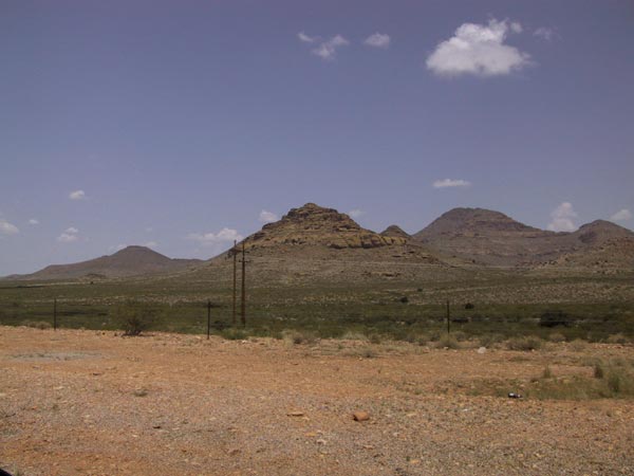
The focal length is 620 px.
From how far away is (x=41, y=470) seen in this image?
305 inches

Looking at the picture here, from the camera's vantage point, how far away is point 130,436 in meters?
9.23

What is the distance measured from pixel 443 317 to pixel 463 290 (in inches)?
1358

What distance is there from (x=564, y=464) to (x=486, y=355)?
1402 cm

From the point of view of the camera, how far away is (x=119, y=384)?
44.0 ft

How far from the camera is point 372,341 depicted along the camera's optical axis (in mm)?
25625

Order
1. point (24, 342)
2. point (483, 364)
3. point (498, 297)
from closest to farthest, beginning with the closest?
point (483, 364) → point (24, 342) → point (498, 297)

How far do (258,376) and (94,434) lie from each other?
6745 millimetres

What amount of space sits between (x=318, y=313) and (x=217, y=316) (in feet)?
25.0

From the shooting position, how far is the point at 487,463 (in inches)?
308

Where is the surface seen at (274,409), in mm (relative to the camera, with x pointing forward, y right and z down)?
(10906, -749, 3007)

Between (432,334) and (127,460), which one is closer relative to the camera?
(127,460)

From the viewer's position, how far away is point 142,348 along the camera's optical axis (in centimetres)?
2372

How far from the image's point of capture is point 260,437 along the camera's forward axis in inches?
360

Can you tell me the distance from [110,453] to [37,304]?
63.0 m

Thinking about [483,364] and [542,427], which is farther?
[483,364]

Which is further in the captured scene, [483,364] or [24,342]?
[24,342]

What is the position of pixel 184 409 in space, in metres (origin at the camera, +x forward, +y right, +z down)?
(10.90, -2.32, 3.00)

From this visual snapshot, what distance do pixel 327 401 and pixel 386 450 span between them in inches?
133

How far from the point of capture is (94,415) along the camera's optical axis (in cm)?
1048

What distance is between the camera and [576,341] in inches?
982

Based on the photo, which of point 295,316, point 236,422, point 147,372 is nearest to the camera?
point 236,422

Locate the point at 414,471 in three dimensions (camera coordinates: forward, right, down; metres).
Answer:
(7.59, 1.19, 2.84)
